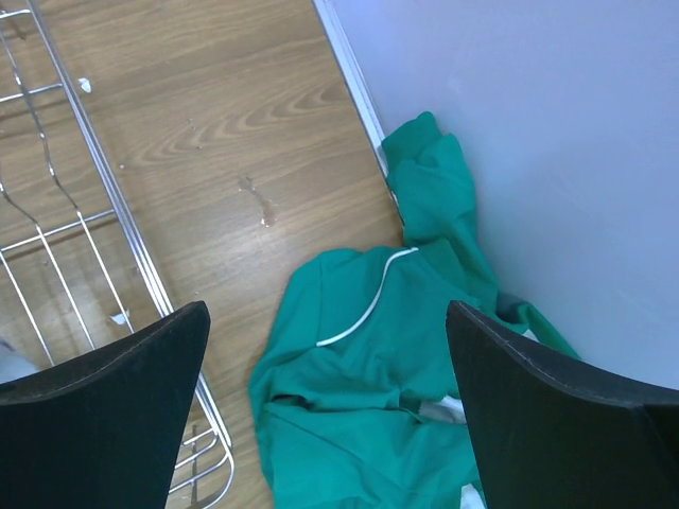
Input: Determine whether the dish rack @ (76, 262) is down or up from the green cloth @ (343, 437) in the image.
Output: up
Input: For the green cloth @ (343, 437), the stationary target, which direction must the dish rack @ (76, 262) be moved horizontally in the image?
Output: right
